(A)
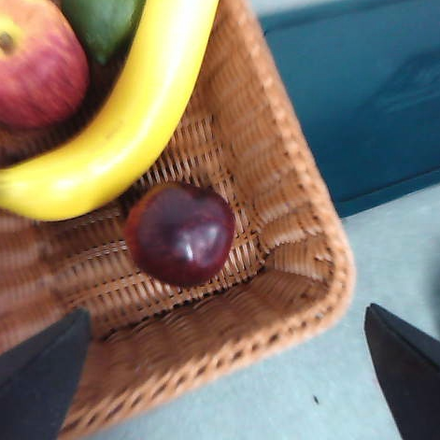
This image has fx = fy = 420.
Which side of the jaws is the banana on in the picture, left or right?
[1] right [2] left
2
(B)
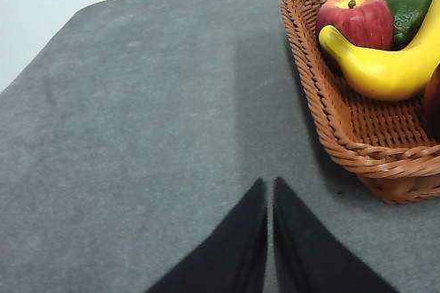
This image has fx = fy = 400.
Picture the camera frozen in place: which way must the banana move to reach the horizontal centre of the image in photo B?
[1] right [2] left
2
